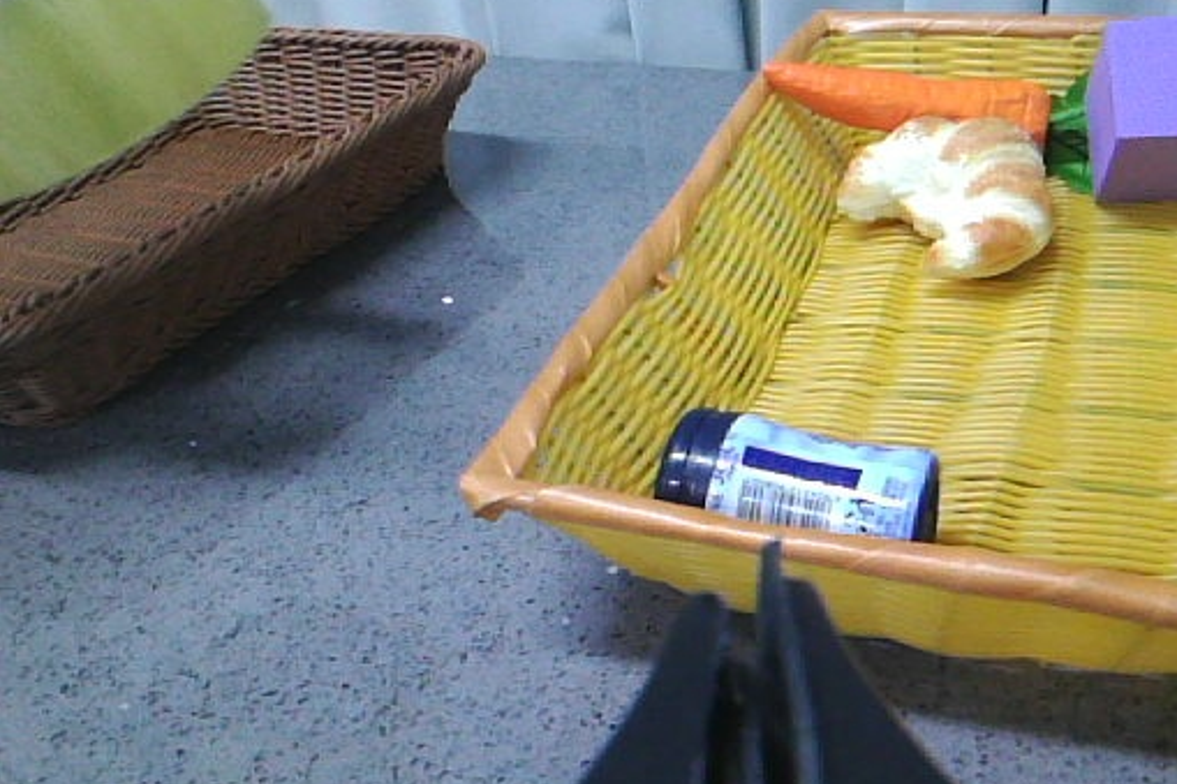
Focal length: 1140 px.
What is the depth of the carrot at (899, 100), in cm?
53.7
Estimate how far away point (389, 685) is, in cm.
33.7
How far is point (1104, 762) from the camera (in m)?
0.301
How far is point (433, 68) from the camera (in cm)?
64.3
